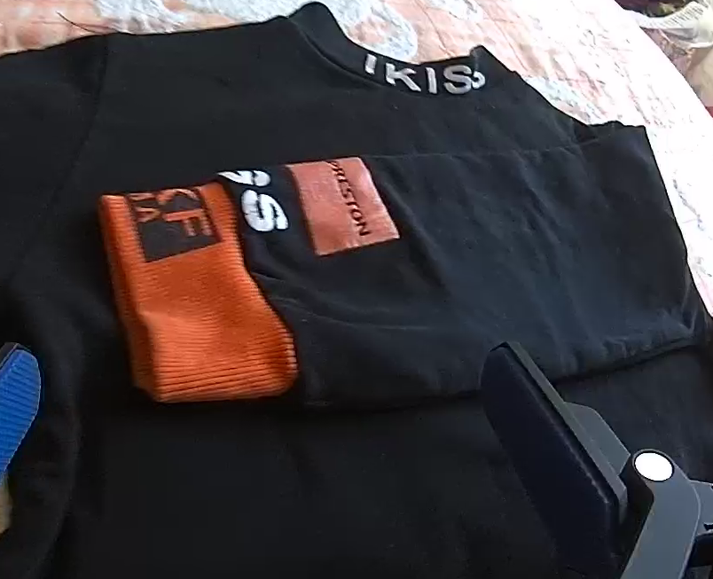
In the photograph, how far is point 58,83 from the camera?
0.672 feet

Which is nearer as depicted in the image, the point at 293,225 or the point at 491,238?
the point at 293,225

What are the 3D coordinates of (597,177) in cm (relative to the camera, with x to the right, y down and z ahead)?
(16.3, -6.7, 33.6)

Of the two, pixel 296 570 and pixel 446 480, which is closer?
pixel 296 570

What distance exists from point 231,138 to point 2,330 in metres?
0.133

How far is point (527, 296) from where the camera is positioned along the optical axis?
10.35 inches

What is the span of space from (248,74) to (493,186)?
14.5 cm

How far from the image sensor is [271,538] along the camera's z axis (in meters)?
0.158

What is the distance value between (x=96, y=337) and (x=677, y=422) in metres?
0.293

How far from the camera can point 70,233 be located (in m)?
0.180

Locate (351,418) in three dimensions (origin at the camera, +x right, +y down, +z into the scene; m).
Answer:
(-0.001, 0.047, 0.195)

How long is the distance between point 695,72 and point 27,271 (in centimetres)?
182.2

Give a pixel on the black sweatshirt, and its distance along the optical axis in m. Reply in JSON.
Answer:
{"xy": [277, 567], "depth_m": 0.154}

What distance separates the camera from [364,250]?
0.236m

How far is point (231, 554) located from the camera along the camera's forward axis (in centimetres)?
15.0

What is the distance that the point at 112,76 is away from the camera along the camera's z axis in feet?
0.714

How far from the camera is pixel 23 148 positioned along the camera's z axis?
0.185 metres

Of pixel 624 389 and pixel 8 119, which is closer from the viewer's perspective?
pixel 8 119
